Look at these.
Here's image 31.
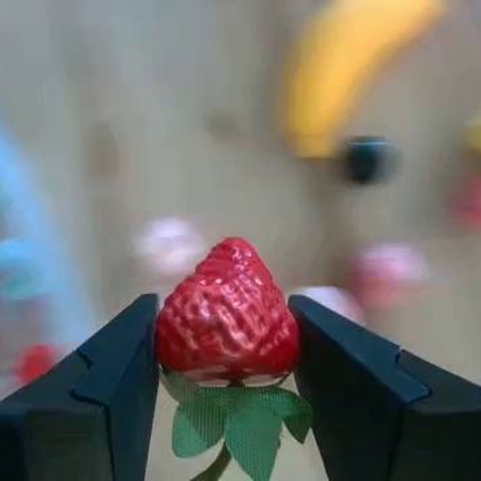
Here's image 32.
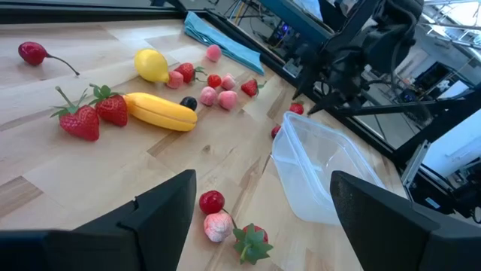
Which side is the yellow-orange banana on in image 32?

left

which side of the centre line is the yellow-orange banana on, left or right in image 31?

right

